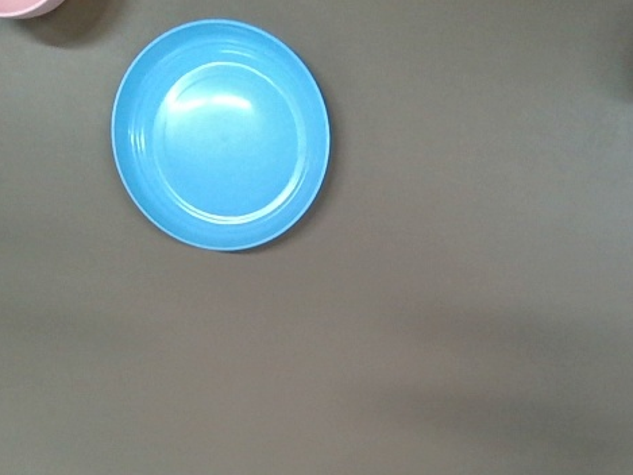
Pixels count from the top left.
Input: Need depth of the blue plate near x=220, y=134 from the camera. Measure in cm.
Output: 48.7 centimeters.
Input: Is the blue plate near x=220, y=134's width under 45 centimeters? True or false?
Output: True.
